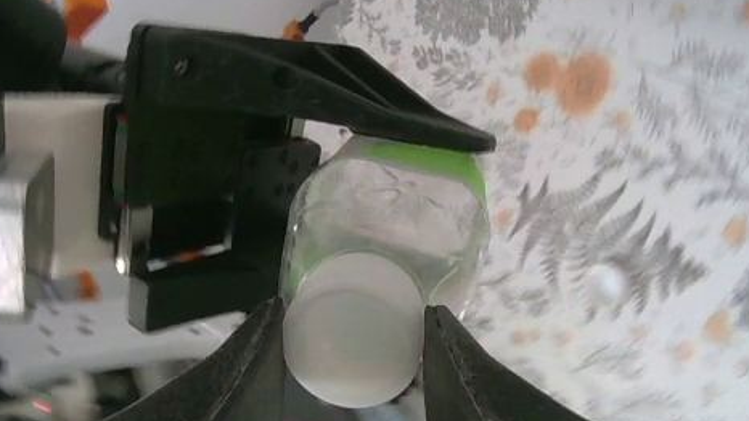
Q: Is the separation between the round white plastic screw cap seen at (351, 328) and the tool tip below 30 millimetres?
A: Yes
